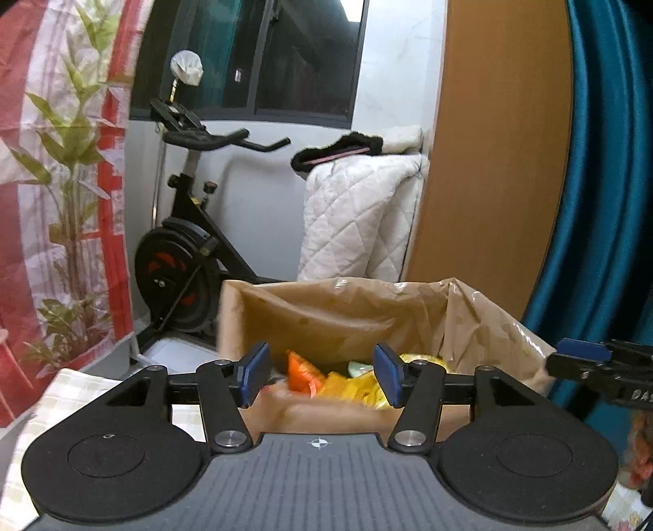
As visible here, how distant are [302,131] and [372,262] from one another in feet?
2.300

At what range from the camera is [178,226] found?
1026 millimetres

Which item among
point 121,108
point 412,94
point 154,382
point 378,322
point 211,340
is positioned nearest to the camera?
point 154,382

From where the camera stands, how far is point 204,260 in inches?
40.83

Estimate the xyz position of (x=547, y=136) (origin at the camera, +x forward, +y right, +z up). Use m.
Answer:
(0.494, 0.503, 0.313)

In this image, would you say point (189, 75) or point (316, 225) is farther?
point (189, 75)

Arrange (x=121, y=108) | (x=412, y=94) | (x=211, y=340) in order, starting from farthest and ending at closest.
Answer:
(x=211, y=340) → (x=412, y=94) → (x=121, y=108)

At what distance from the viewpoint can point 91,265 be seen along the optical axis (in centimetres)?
71.6

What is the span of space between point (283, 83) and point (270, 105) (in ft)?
0.425

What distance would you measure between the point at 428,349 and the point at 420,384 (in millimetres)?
333

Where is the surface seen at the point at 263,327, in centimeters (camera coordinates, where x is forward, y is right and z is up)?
(34.3, -7.2, -6.1)

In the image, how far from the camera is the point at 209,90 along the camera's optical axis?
1.287 metres

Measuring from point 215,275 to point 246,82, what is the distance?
966 millimetres

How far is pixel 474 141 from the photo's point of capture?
56.9 cm

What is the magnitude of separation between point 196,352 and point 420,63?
1555 mm

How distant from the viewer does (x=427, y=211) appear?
2.121 ft

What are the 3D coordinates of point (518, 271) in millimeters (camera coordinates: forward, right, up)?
(586, 440, 8)

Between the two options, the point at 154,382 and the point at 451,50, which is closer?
the point at 154,382

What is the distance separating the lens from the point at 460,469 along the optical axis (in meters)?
0.047

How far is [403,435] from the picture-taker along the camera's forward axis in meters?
0.061

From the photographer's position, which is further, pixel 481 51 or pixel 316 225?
pixel 316 225

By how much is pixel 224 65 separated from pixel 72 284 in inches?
50.32

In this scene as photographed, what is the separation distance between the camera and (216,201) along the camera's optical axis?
126.4cm
